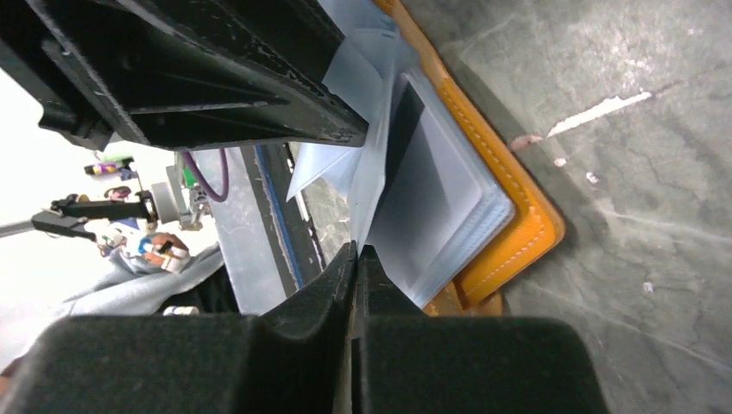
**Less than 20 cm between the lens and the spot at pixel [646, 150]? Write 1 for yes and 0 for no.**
1

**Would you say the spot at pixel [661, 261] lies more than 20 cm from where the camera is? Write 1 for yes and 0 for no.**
0

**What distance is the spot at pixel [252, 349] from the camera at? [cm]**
3.3 cm

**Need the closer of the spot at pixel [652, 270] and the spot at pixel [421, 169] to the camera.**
the spot at pixel [652, 270]

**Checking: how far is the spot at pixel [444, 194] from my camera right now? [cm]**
12.0 cm

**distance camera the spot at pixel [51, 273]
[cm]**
225.9 cm

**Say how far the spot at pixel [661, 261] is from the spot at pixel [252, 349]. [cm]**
9.2 cm

